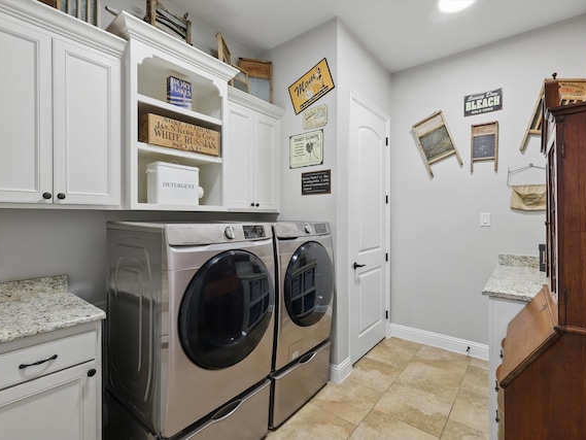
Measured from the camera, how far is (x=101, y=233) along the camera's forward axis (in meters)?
1.84

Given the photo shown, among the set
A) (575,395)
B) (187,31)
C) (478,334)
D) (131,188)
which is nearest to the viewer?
(575,395)

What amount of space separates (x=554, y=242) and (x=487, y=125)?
6.22ft

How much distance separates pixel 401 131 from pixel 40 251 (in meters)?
3.03

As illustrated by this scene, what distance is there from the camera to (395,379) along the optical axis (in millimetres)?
2276

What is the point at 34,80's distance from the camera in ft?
4.46

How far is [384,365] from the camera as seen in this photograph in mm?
2501

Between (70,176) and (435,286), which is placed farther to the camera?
(435,286)

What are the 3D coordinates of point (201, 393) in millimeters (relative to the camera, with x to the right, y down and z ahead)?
(-421, 797, 1373)

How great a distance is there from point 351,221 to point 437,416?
4.66 feet

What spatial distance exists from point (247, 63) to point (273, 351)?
2.26 metres

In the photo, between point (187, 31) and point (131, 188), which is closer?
point (131, 188)

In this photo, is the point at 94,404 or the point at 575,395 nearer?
the point at 575,395

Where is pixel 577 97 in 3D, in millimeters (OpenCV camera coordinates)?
(2107, -908, 2133)

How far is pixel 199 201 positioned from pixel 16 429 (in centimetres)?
142

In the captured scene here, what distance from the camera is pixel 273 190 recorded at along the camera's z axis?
2545mm

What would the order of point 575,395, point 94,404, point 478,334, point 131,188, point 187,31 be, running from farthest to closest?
1. point 478,334
2. point 187,31
3. point 131,188
4. point 94,404
5. point 575,395

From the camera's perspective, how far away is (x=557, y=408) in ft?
3.07

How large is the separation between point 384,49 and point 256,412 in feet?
9.72

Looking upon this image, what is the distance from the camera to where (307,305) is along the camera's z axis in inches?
76.7

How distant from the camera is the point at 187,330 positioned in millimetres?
1289

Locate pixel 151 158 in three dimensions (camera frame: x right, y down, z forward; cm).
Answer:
(-93, -41, 198)

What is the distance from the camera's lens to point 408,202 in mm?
2989
